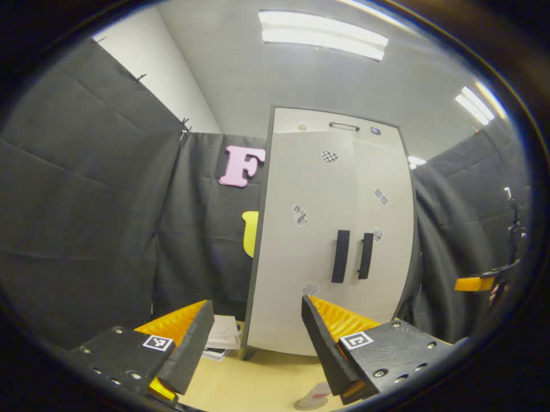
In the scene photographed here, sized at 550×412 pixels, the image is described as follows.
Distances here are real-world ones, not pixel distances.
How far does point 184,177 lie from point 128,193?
42.3 centimetres

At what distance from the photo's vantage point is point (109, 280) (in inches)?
20.45

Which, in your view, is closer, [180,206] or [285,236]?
[285,236]

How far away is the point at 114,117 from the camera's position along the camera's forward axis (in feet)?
1.820

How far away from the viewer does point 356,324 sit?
0.084 meters

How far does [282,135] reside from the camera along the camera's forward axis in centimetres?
60.6

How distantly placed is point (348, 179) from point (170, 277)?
107.7cm

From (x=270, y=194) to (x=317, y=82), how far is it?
206.9 centimetres

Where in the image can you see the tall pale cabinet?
[287,305]

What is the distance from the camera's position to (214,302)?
91.8cm

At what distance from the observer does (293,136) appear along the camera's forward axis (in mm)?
598

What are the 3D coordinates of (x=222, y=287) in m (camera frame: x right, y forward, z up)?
(-0.299, 0.960, -0.555)

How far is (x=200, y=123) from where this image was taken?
6.394 feet

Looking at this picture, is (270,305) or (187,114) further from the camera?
(187,114)

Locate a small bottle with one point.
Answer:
(316, 395)

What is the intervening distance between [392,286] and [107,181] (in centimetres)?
127.9

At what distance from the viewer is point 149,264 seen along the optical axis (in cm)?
81.8

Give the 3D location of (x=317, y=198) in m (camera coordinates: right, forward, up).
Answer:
(0.128, 0.537, 0.024)

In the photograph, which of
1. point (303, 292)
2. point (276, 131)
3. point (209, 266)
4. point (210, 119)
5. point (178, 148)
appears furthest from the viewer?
point (210, 119)
